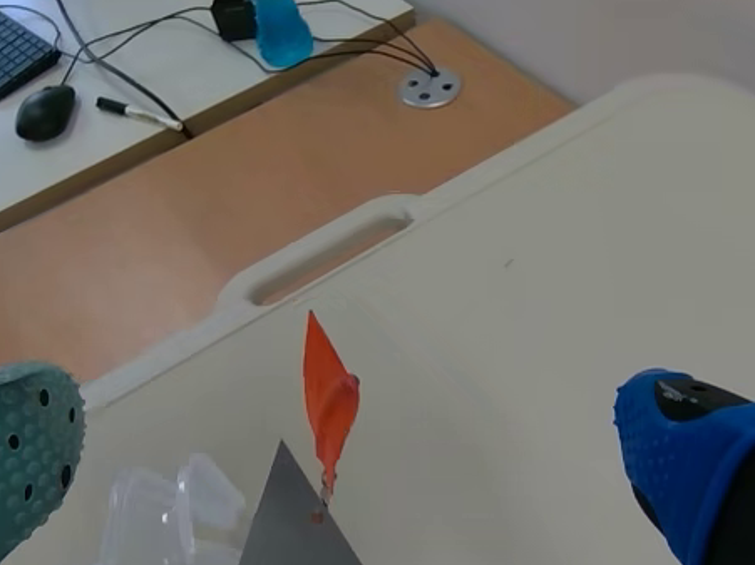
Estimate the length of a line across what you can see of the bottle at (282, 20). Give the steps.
Physical span ≈ 5.7 cm
Edges: (256, 25), (302, 18)
Span in the image = sqrt((302 - 256)^2 + (25 - 18)^2) = 47 px
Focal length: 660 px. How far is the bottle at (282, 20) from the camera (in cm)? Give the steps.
Depth = focal length * physical span / span in the image = 660 * 5.7 / 47 = 80.0 cm
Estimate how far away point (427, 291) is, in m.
0.34
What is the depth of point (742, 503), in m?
0.09
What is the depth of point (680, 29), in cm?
56.0
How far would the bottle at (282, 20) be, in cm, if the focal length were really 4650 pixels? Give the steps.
Depth = focal length * physical span / span in the image = 4650 * 5.7 / 47 = 563.9 cm
